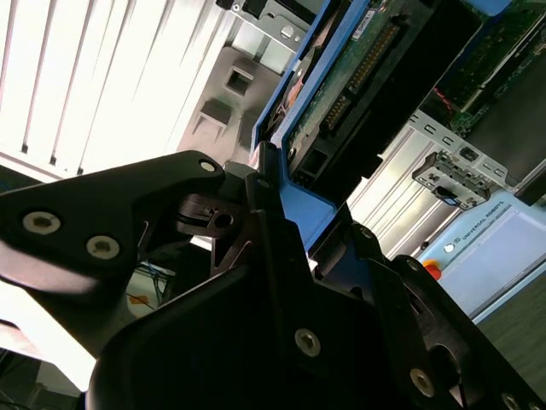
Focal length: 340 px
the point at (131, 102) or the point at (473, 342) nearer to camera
the point at (473, 342)

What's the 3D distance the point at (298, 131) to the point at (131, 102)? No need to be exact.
I get 378 millimetres.

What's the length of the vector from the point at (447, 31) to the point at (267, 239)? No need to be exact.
approx 90 millimetres

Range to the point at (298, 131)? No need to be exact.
Around 154 millimetres.

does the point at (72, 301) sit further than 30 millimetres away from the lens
yes

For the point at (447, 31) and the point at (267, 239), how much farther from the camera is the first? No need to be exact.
That's about 20 millimetres.

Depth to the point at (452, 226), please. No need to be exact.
Around 519 millimetres.

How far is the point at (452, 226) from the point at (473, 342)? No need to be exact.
Around 478 millimetres, point to point.

